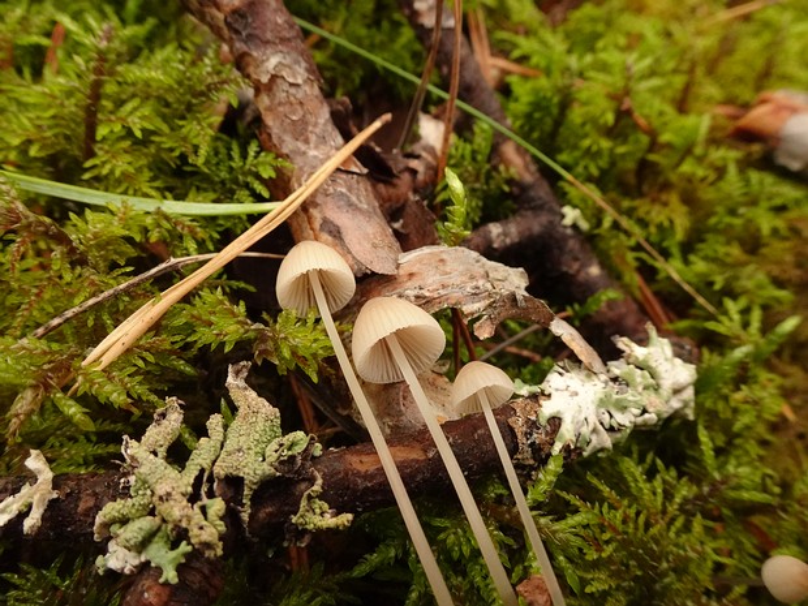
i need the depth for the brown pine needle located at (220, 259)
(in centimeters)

9.6

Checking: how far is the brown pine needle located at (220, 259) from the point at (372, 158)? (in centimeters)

2.5

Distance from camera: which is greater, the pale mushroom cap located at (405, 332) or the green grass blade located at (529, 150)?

green grass blade

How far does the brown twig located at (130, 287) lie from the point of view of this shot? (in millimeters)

92

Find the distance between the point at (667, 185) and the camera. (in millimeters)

128

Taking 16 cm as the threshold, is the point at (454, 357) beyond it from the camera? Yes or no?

no

